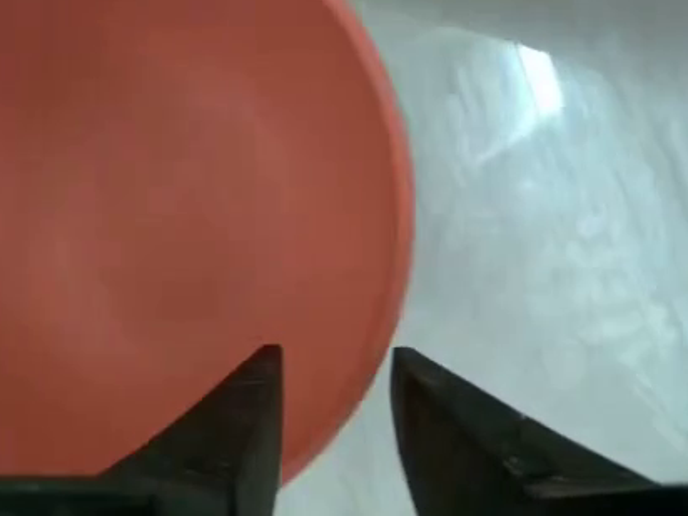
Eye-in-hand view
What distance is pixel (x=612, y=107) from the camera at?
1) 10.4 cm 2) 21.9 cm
2)
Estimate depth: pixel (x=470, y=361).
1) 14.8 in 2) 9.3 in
2)
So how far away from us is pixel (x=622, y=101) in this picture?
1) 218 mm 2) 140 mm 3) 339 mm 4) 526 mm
1)
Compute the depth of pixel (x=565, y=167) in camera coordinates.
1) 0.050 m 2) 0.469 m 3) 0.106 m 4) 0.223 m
4)
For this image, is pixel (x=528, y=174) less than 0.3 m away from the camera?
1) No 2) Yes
2)
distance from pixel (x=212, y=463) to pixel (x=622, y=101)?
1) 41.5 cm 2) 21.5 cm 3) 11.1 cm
2)
